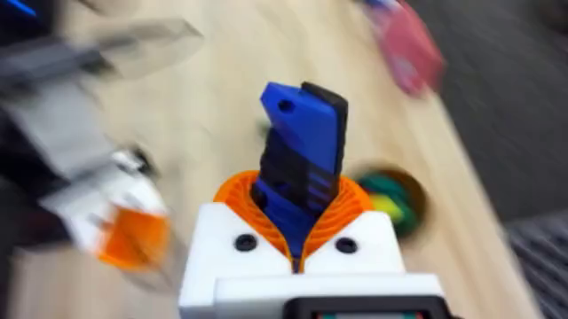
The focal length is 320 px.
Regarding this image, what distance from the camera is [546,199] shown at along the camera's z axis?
1.606m

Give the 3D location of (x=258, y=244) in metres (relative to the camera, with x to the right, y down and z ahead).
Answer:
(-0.011, 0.033, 0.118)

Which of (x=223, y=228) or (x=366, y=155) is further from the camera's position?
(x=366, y=155)

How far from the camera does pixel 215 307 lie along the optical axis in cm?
9.7

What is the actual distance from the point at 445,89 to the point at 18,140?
6.308 feet

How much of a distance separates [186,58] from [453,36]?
6.324 ft

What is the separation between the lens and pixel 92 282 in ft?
1.489

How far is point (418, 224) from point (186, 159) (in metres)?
0.394

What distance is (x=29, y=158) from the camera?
0.337m

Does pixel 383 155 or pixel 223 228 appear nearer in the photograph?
pixel 223 228

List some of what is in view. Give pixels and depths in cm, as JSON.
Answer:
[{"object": "screwdriver", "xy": [302, 155], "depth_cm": 16.3}]

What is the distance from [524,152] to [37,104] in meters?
2.060

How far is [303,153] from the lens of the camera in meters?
0.163

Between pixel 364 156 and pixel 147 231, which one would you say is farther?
pixel 364 156

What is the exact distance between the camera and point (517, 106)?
1.858 m

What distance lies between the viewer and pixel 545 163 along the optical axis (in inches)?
67.13

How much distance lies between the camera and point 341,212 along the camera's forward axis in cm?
14.3

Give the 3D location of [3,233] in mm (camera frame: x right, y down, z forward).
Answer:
(-394, 109, 450)
